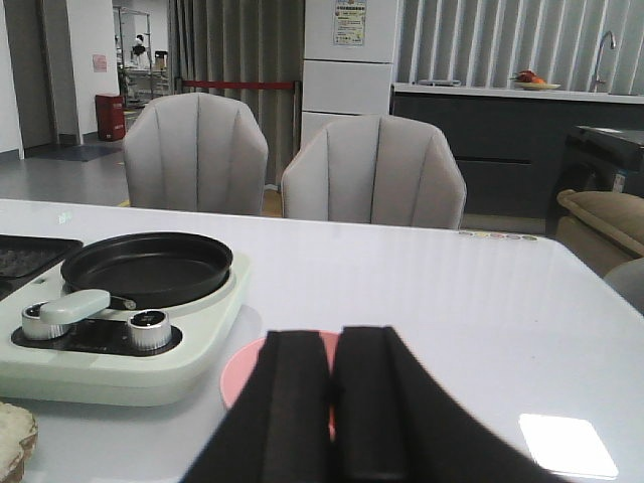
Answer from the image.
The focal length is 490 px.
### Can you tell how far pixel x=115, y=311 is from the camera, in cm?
Roughly 43.5 cm

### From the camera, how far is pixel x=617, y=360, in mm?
Roughly 512 mm

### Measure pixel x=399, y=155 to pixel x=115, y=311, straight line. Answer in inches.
Roughly 39.5 in

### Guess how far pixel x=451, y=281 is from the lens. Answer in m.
Roughly 0.687 m

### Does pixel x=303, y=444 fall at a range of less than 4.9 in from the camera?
Yes

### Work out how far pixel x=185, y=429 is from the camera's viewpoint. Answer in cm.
Roughly 38.5 cm

